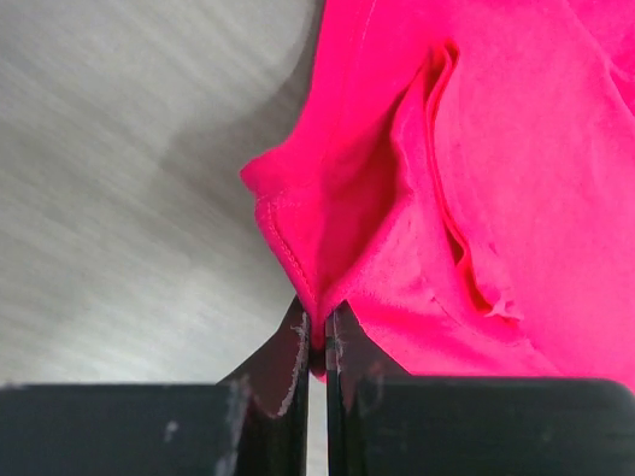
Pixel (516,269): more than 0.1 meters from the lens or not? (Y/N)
Y

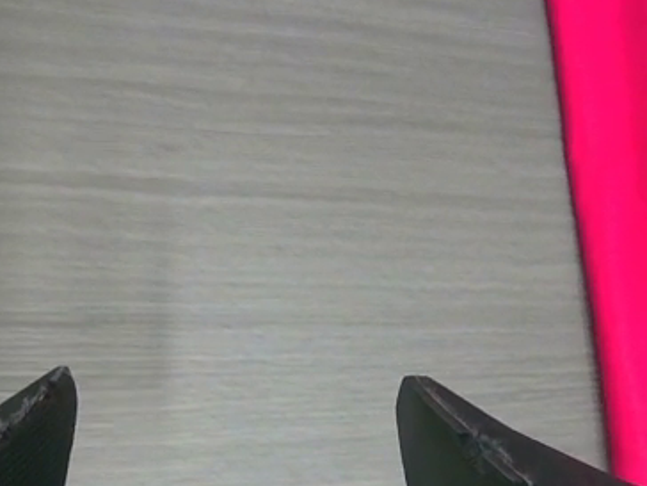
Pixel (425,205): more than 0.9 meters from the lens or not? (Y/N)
N

